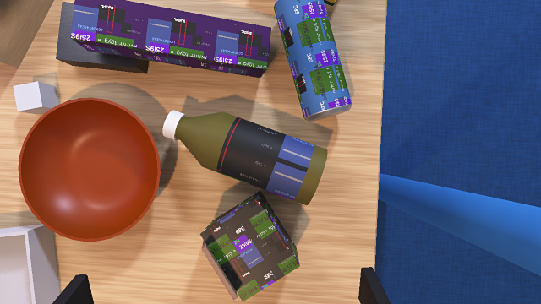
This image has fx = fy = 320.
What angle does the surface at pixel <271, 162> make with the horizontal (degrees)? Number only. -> 1
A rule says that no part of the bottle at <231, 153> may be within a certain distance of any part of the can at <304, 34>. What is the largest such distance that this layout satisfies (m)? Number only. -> 0.022
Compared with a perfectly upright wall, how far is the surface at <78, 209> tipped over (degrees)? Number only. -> 50
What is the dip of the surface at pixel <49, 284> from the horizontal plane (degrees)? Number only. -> 90
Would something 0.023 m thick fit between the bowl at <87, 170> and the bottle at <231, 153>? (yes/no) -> no
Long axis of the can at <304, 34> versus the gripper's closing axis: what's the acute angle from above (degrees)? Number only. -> 76
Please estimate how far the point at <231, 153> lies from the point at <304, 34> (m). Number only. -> 0.140
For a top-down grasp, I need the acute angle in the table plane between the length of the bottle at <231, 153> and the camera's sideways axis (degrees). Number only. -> 20
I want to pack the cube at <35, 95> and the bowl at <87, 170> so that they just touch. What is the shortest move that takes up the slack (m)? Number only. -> 0.018
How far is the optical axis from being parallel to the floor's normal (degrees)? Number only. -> 1
